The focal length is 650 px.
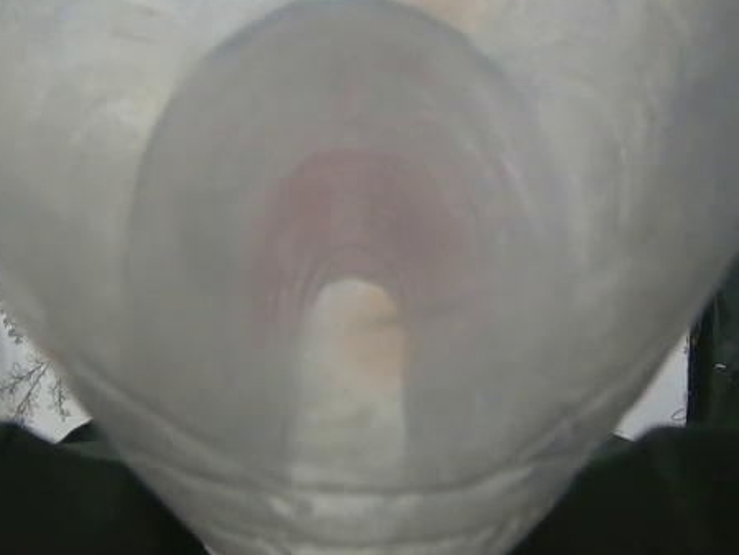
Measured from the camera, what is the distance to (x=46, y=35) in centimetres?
34.2

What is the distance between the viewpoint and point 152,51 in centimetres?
33.9

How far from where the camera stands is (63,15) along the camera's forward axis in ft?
1.122

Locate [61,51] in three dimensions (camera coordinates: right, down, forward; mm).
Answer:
(-168, -123, 341)

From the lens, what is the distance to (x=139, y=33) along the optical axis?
34.0 cm

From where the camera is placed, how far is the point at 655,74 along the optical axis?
13.68 inches

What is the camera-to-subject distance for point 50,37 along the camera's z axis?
0.342m

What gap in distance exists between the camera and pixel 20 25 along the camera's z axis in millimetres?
343

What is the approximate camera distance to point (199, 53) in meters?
0.336

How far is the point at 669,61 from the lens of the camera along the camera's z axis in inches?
13.71
